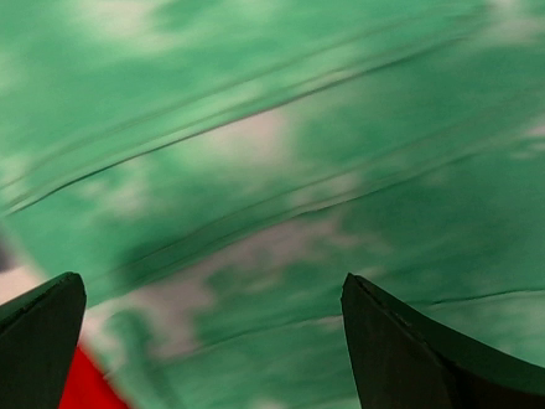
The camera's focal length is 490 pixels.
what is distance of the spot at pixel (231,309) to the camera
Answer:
Around 17.4 cm.
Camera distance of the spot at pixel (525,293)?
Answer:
Somewhere near 15.6 cm.
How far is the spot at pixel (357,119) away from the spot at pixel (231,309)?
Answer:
That's roughly 8.0 cm.
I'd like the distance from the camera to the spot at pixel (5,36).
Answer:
It's 14.1 cm away.
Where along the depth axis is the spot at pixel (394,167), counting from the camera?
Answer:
The spot at pixel (394,167) sits about 14.8 cm away.
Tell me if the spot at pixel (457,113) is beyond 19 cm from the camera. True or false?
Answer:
False.
